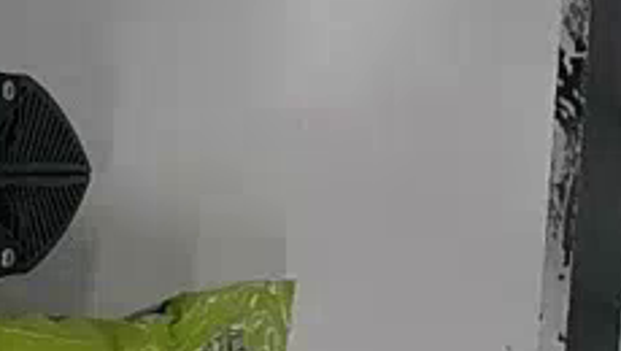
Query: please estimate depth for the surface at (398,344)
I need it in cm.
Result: 34.2 cm
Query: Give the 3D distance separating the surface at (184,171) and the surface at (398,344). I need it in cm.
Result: 16.5 cm
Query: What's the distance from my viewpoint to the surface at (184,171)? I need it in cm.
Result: 26.4 cm
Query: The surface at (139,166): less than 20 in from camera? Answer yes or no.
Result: yes
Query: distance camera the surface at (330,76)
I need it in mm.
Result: 319 mm
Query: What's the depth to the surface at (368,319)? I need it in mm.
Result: 329 mm
